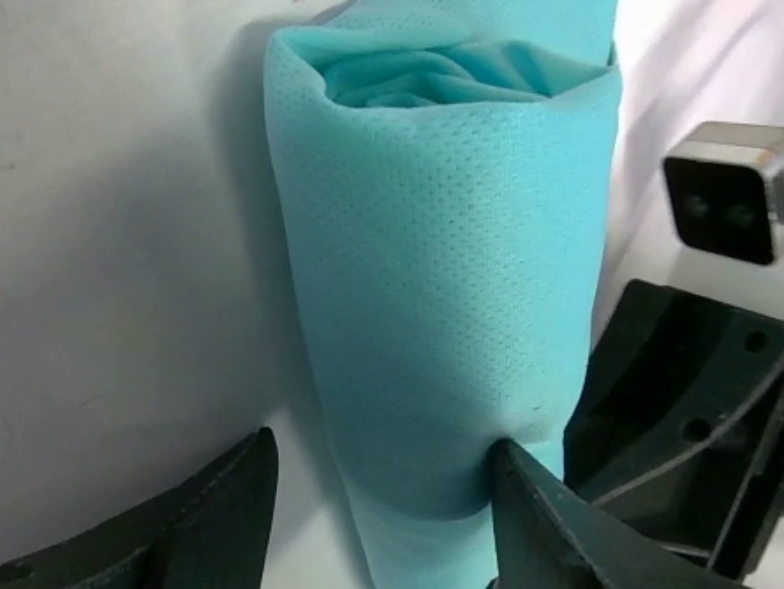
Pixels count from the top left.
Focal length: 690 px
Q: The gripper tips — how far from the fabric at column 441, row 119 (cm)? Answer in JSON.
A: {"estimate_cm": 7.3}
